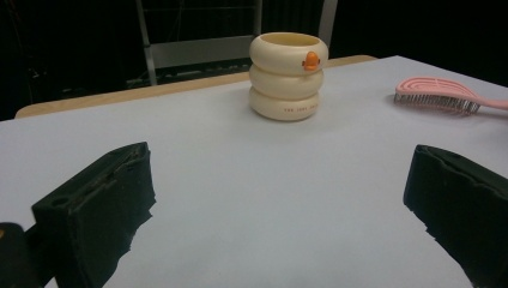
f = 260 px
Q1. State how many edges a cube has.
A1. A cube has 12 edges.

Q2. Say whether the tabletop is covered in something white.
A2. Yes, the tabletop has a white surface.

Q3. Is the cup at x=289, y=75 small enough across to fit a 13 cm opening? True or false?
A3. True.

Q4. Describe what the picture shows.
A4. A cream-coloured ringed container with a small orange decoration and a pink hairbrush sit on a white-topped table, with dark gripper jaws at the left and right edges.

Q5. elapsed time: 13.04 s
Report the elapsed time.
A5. 13.04 s

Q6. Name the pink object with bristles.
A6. A hairbrush.

